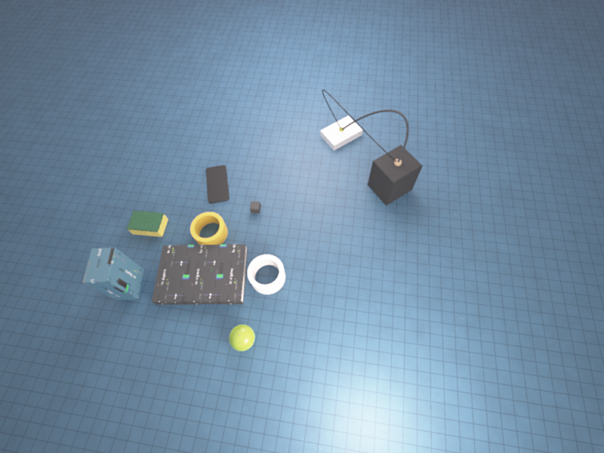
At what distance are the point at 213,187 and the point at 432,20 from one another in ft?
3.944

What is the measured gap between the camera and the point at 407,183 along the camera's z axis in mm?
1033

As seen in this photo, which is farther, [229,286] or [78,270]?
[78,270]

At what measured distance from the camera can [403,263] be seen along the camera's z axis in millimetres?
993

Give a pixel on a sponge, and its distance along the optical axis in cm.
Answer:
(147, 223), 104.4 cm

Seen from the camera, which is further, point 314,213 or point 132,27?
point 132,27

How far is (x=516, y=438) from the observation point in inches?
31.07

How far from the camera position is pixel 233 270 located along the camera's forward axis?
3.192 feet

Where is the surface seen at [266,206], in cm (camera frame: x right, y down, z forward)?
(-11.4, -6.4, 110.0)

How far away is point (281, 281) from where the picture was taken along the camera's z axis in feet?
3.106

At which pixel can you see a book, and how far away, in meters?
[201, 275], 0.971 meters

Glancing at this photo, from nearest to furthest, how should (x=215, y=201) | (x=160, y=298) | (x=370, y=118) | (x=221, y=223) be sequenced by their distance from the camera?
(x=160, y=298) → (x=221, y=223) → (x=215, y=201) → (x=370, y=118)

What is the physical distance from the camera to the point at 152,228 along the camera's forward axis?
1.036 metres

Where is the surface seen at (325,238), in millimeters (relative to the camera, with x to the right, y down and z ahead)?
(69, 35, 1040)

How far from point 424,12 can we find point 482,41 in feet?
0.961

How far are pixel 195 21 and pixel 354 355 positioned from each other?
5.105 ft

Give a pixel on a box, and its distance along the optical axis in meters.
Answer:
(113, 274), 0.863 meters

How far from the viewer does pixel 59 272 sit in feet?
3.367

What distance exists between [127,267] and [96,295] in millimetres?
161

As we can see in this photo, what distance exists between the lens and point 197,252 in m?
1.003
